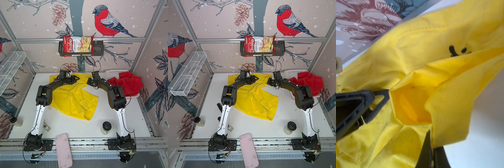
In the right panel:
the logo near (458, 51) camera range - 13.0 centimeters
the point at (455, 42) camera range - 13.5 centimeters
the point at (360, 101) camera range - 16.3 centimeters
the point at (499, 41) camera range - 9.7 centimeters
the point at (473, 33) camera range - 11.8 centimeters
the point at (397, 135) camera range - 17.3 centimeters
